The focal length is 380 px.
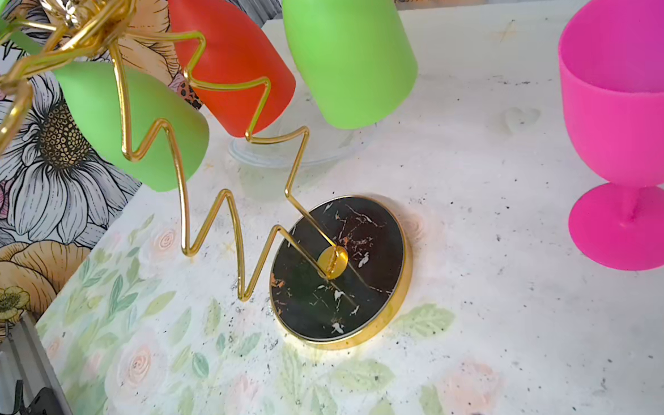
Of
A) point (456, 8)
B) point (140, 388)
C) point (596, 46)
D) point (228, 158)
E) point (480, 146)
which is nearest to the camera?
point (596, 46)

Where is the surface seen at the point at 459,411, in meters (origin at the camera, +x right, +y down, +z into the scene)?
(0.097, 0.146, 0.286)

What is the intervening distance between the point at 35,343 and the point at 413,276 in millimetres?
622

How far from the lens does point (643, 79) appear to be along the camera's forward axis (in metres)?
0.238

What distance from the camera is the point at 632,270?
0.929ft

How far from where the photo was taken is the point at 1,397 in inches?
22.30

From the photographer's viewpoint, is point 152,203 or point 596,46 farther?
point 152,203

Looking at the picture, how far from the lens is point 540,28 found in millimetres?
449

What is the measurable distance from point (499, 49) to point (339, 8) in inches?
12.20

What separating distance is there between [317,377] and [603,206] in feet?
0.924

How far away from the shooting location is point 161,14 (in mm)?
722

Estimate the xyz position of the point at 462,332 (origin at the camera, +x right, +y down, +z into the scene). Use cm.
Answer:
(10.8, 9.8, 31.5)

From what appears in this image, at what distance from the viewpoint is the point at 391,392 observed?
1.038 feet

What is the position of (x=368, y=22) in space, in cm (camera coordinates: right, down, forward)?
(2.2, -10.6, 23.9)

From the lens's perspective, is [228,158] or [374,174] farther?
[228,158]

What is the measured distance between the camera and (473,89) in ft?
1.468

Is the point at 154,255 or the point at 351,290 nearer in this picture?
the point at 351,290

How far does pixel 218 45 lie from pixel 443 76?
0.959ft

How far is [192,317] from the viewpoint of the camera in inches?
18.49

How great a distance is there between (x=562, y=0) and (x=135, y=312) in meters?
0.660

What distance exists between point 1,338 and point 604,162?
34.74 inches

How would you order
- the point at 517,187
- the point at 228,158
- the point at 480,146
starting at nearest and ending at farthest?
1. the point at 517,187
2. the point at 480,146
3. the point at 228,158

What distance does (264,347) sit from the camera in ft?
1.303
